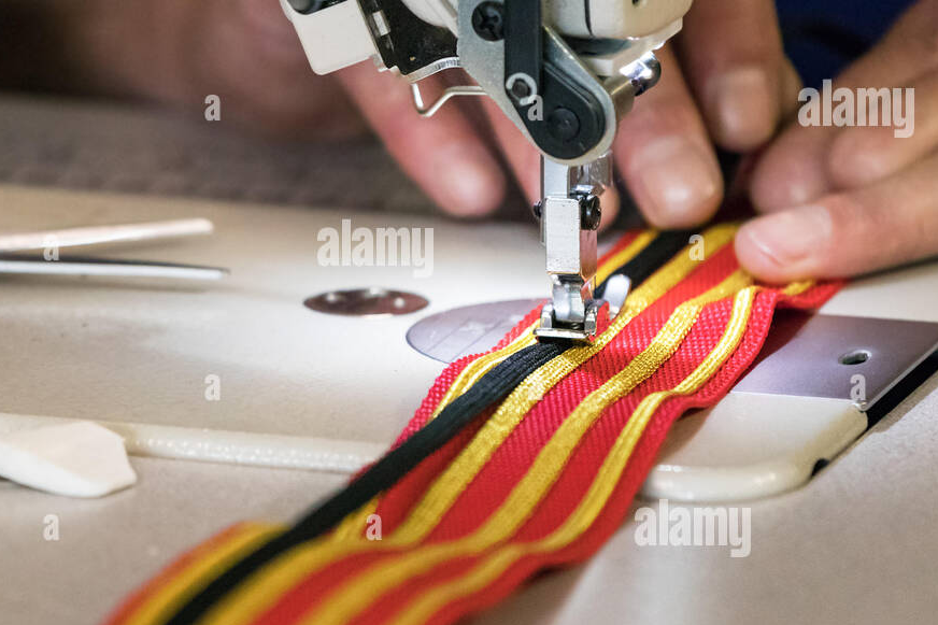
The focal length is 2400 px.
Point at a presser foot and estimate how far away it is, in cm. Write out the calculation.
Location: (588, 316)
Edge pixels: (537, 337), (631, 286)
Size in pixels = √((631 - 537)² + (337 - 286)²) = 107 px
Physical size ≈ 2.2 cm
Depth = focal length · physical size / size in pixels = 2400 · 2.2 / 107 = 49.3 cm
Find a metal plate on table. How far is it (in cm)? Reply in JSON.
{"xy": [840, 355], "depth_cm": 49.0}
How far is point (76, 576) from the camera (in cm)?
39.9
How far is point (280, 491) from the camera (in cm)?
43.2
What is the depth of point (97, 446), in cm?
43.9
